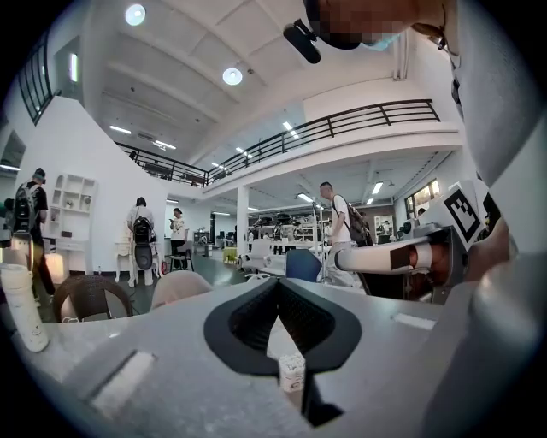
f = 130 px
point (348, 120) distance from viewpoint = 2.39 meters
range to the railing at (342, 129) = 2.45 meters
